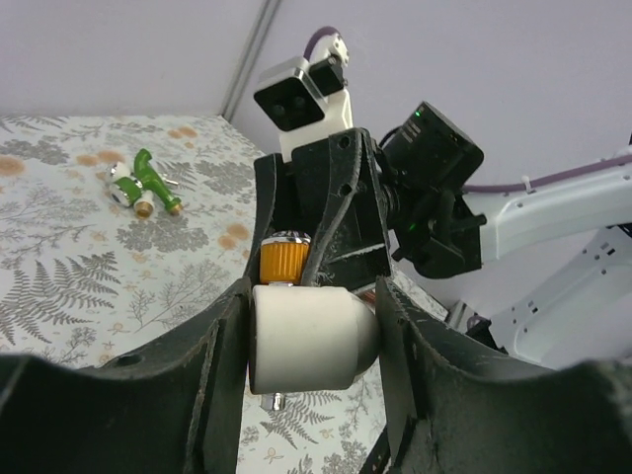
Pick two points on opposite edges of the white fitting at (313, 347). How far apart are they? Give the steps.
True size ≈ 3.3 cm
Endpoints: (313, 390), (315, 288)
Apparent size = √((315 − 313)² + (390 − 288)²) = 102 px
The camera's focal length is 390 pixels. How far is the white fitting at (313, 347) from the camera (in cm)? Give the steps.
Distance from the camera = focal length × true size / apparent size = 390 × 3.3 / 102 = 12.6 cm
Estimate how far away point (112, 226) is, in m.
0.522
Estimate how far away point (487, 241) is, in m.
0.350
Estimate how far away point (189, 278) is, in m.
0.522
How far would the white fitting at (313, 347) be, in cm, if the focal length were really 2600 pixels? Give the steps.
Distance from the camera = focal length × true size / apparent size = 2600 × 3.3 / 102 = 84.1 cm
